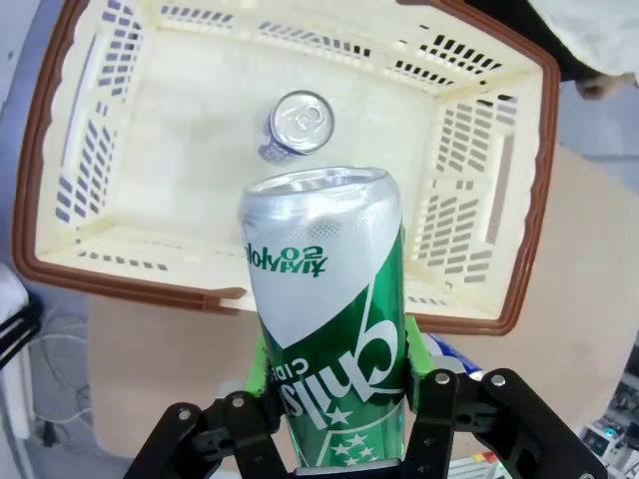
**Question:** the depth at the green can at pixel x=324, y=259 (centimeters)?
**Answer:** 9.4 centimeters.

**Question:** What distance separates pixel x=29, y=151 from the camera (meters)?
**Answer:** I'd estimate 0.163 meters.

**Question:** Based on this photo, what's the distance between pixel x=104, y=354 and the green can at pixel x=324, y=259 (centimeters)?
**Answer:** Roughly 42.3 centimeters in a straight line.

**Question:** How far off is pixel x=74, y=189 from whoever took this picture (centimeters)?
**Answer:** 24.3 centimeters or so.

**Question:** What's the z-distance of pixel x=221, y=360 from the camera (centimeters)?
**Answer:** The camera is 42.5 centimeters from pixel x=221, y=360.

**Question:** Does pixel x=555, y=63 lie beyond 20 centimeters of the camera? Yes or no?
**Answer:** yes

